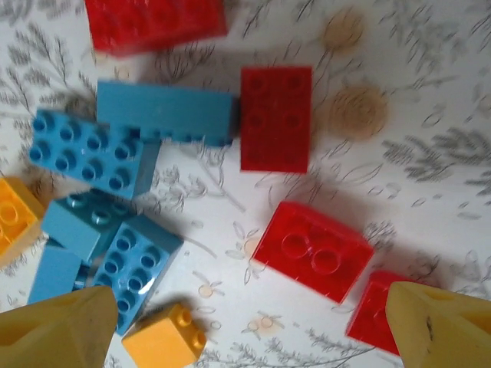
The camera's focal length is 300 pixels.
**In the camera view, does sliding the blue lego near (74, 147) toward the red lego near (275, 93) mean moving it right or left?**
Right.

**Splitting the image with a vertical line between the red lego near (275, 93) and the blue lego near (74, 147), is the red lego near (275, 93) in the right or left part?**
Right.

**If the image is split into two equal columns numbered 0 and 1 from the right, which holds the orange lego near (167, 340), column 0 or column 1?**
Column 1.

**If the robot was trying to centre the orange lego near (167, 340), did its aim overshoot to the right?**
Yes.

